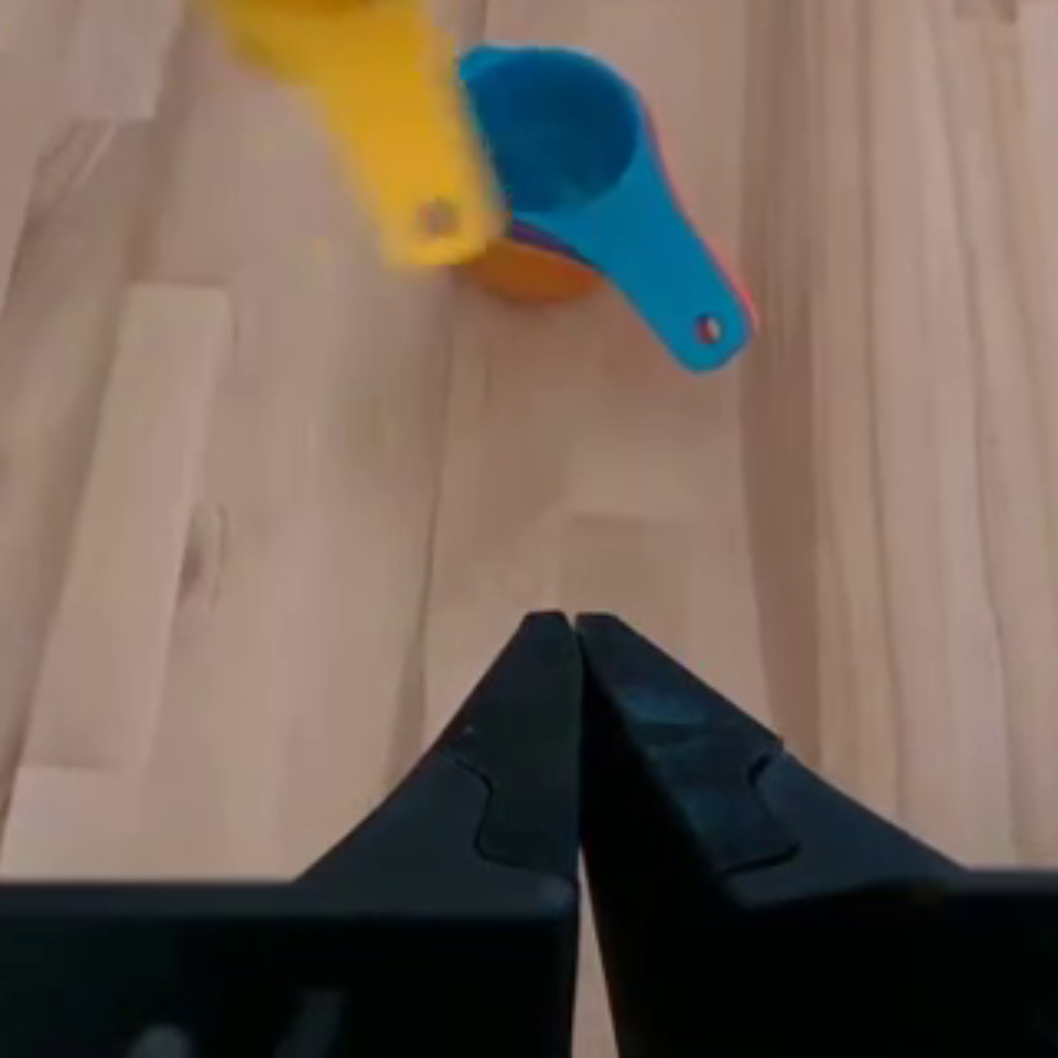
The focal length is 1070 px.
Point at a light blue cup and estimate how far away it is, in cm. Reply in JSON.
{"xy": [560, 137], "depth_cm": 39.3}
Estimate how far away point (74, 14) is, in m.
0.481
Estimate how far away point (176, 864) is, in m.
0.361
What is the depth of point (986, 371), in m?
0.409
